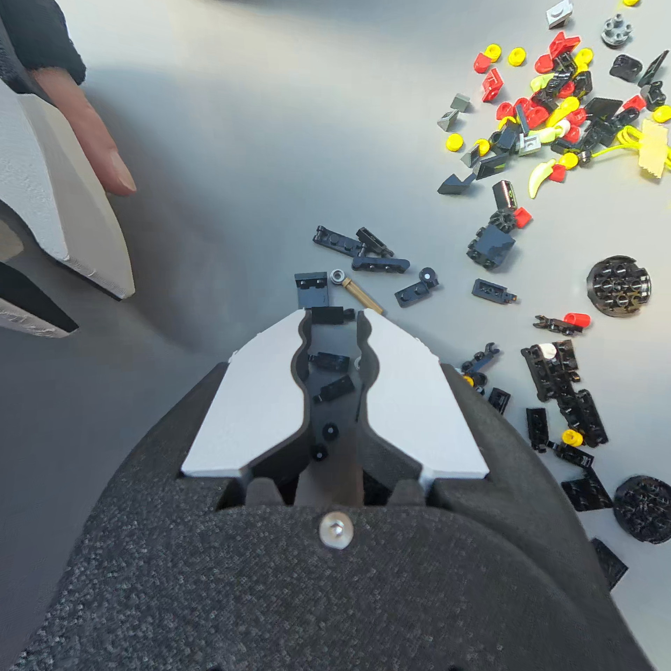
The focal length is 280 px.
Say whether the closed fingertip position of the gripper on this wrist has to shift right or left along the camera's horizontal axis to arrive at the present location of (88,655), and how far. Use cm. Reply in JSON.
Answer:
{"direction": "left", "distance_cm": 3.2}

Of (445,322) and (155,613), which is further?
(445,322)

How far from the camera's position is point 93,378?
0.14m

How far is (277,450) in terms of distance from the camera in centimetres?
6.6

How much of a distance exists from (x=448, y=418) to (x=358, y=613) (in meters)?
0.05

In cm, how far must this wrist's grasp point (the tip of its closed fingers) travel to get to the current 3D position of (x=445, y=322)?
5.9

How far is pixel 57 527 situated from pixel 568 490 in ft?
0.83

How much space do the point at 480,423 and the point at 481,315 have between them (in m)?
0.09

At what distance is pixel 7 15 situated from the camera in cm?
7.7

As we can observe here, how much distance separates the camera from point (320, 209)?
150mm

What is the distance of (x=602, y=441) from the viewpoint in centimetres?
14.4

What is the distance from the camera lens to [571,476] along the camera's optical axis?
0.14 metres

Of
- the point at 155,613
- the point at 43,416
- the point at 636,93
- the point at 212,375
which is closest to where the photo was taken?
the point at 155,613

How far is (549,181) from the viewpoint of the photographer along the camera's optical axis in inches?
6.09

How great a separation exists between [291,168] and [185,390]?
0.421 ft

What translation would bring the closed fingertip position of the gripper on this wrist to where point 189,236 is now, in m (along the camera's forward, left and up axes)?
(0.003, 0.075, 0.041)

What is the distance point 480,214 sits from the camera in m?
0.15

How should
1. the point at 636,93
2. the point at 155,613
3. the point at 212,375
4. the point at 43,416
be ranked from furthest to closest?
the point at 636,93 → the point at 43,416 → the point at 212,375 → the point at 155,613

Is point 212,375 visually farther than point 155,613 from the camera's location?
Yes

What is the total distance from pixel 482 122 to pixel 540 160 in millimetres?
38

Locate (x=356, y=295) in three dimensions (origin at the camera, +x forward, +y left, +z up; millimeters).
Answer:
(144, -11, 21)

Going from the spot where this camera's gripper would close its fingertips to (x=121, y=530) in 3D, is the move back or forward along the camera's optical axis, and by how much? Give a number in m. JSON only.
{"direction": "back", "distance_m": 0.091}

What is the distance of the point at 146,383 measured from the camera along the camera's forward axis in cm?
14.2

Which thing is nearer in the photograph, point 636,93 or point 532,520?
point 532,520

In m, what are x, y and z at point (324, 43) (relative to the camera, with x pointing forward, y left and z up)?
(0.155, 0.006, 0.161)

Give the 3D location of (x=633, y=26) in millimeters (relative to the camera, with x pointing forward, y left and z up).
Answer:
(161, -171, 177)

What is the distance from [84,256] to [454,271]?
15.4cm
